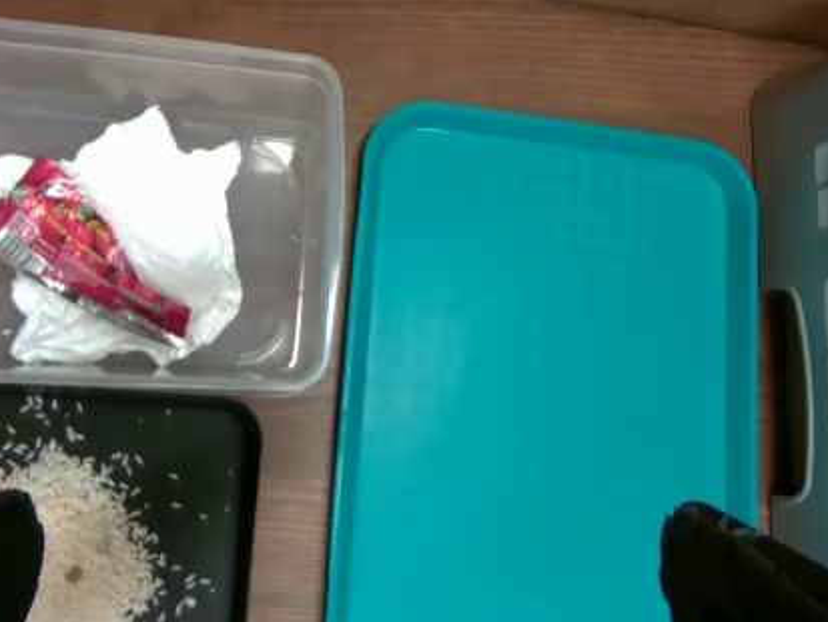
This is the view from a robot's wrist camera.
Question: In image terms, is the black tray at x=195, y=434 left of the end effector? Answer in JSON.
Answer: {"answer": true}

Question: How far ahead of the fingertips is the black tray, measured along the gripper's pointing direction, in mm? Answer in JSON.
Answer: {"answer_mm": 269}

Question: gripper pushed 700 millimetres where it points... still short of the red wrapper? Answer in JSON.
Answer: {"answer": false}

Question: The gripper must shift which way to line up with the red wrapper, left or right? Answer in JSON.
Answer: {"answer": "left"}

